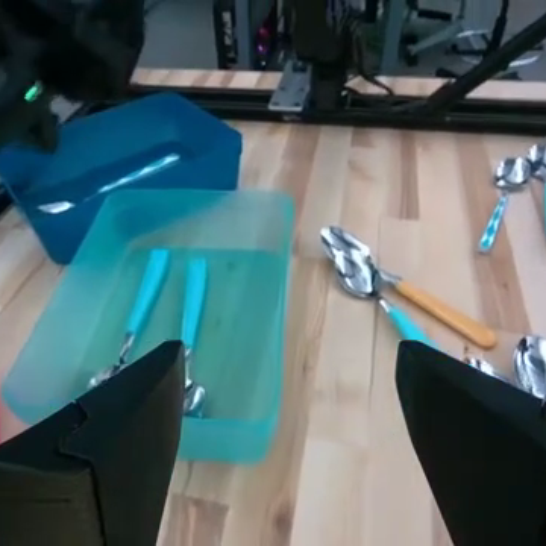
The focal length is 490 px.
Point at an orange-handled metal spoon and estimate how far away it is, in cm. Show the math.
Pixel: (425, 301)
Edges: (324, 229), (494, 345)
Apparent size = sqrt((494 - 324)^2 + (345 - 229)^2) = 206 px
Physical size ≈ 19.0 cm
Distance from the camera = focal length * physical size / apparent size = 490 * 19.0 / 206 = 45.2 cm
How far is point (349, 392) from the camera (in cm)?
38.8
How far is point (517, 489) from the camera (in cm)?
6.6
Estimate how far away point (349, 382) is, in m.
0.394
